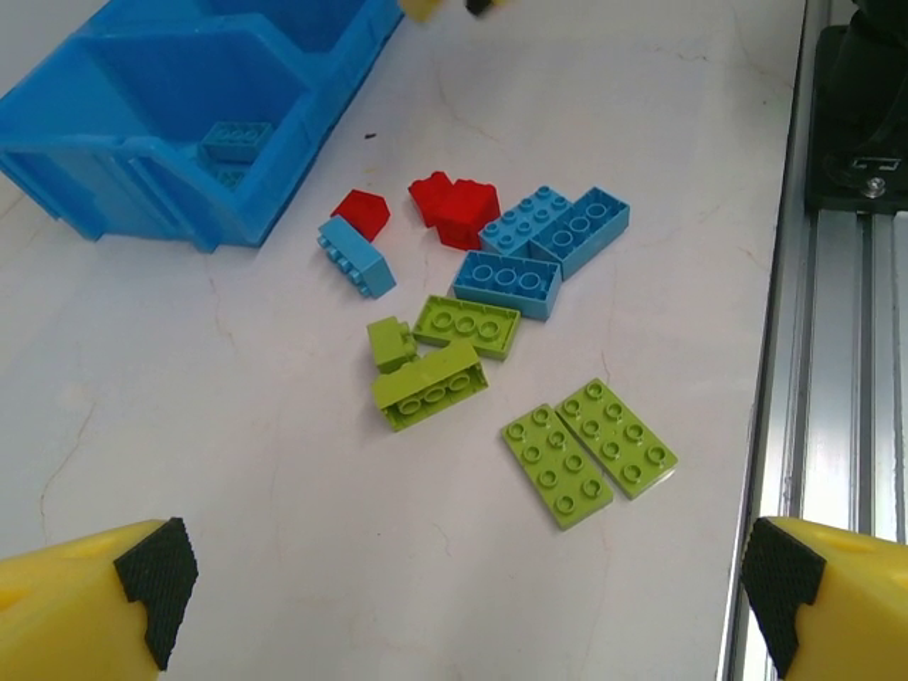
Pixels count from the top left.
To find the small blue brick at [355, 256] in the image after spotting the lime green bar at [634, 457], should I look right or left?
left
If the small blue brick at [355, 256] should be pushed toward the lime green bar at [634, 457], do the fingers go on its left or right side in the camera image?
left
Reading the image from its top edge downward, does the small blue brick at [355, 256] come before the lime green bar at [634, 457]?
yes
